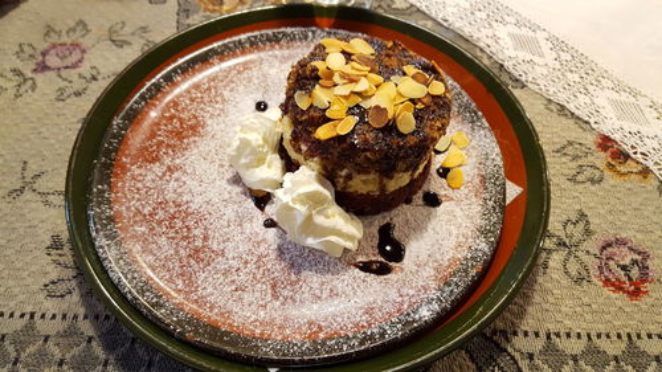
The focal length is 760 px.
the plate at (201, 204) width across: 27 centimetres
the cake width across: 10 centimetres
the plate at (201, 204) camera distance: 45 centimetres
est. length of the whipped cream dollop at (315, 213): 5 centimetres
